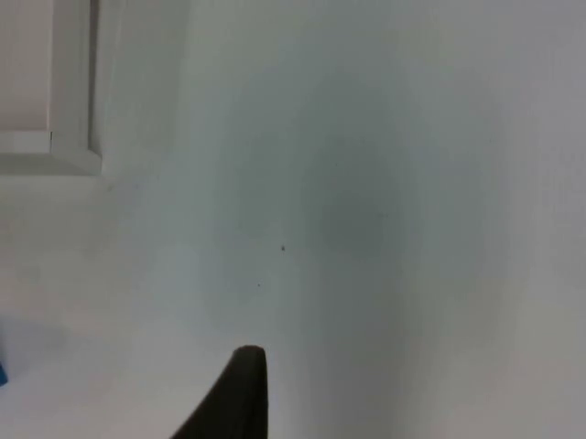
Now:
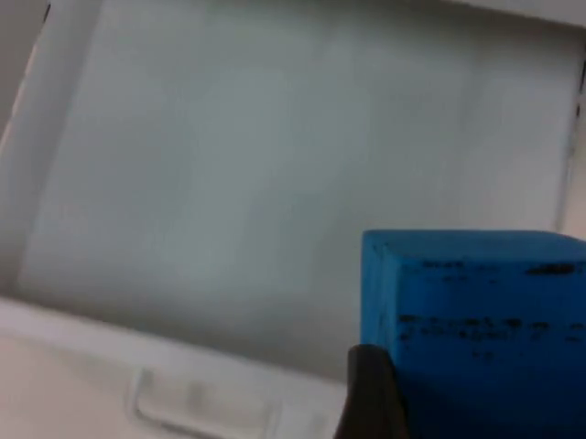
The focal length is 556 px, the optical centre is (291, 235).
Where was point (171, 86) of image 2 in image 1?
out of view
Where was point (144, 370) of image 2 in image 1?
out of view
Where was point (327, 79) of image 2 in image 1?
out of view
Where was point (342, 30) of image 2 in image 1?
out of view
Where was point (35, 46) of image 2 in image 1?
out of view
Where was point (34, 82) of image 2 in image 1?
out of view
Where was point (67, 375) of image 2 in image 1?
out of view
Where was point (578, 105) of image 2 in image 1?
out of view
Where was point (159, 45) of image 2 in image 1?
out of view
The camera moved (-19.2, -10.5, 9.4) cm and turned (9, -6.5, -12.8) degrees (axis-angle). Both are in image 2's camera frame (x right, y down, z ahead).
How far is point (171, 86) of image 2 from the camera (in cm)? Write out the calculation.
In image 1: out of view, so can't triangulate
Depth: about 33.3 cm
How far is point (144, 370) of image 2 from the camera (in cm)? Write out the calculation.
In image 1: out of view, so can't triangulate
Depth: about 28.2 cm
